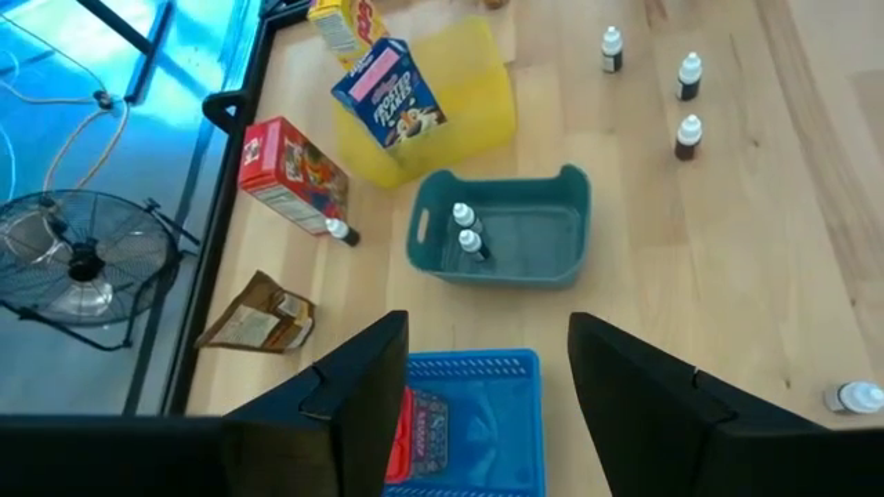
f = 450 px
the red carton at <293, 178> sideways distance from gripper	left 15.9cm
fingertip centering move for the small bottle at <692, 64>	right 20.3cm / up 7.8cm
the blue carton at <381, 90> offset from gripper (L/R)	left 7.0cm
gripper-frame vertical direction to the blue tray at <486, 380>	down
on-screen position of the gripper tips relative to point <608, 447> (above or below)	above
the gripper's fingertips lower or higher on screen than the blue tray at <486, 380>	higher
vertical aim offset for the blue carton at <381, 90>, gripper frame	up 5.6cm
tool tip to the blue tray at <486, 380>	28.5cm
